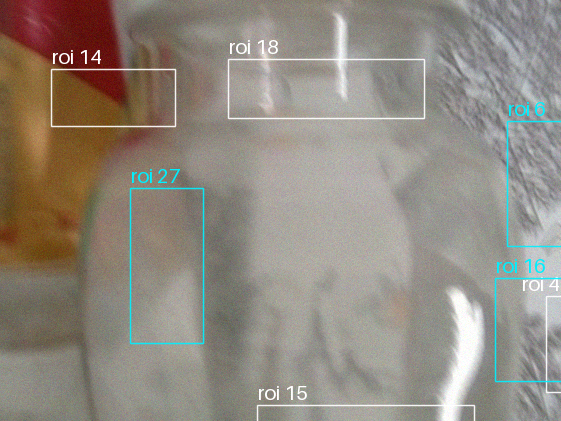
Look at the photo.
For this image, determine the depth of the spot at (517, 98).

0.152 meters or so.

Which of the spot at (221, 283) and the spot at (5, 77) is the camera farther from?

The spot at (5, 77) is the farther one.

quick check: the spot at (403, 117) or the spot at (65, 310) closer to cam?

The closer one is the spot at (403, 117).

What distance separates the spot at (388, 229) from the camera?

Estimated at 0.063 meters.

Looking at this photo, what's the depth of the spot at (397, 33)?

It's roughly 0.069 meters from the lens.

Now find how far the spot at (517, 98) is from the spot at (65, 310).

About 0.125 meters apart.

